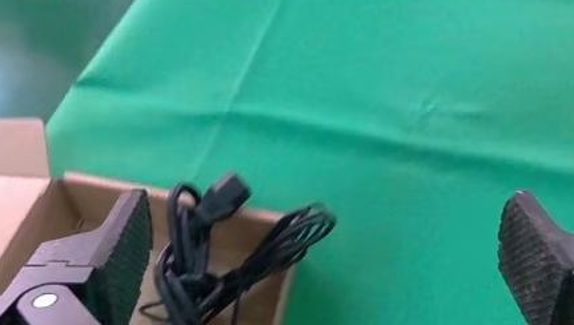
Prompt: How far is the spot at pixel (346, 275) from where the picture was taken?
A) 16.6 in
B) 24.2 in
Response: A) 16.6 in

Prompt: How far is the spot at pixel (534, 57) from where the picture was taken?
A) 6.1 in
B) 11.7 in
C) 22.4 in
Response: C) 22.4 in

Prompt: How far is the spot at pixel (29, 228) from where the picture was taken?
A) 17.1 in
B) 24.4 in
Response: A) 17.1 in

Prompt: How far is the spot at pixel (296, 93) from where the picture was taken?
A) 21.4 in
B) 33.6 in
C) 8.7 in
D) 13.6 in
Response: A) 21.4 in

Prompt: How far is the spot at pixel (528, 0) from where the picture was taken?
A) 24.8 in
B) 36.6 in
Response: A) 24.8 in

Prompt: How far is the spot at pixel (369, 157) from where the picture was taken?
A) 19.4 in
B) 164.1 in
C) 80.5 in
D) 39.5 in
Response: A) 19.4 in

